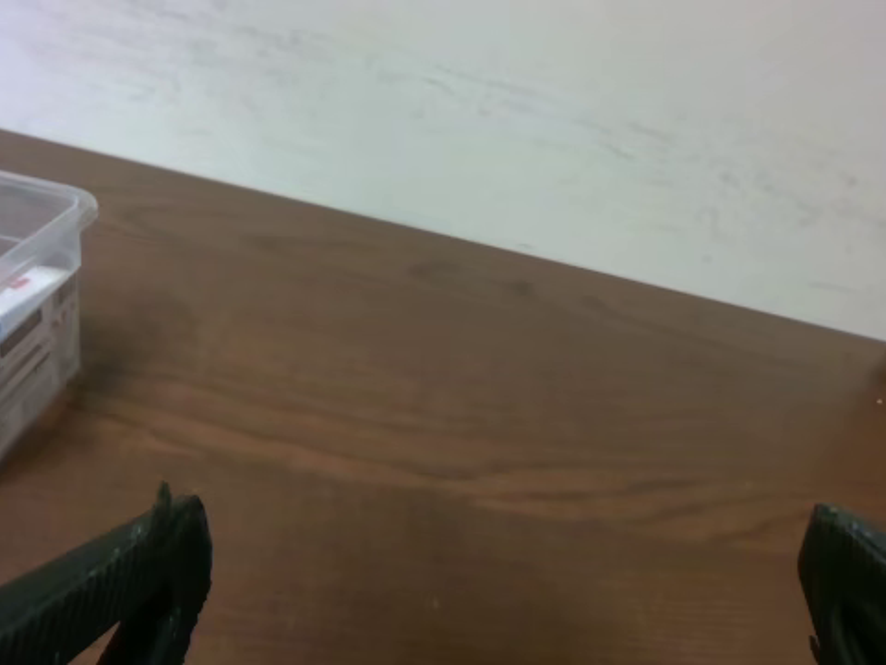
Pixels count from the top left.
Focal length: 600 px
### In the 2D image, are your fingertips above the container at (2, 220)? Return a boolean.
False

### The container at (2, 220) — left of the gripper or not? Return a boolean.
True

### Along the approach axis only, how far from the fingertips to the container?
Roughly 22.5 centimeters

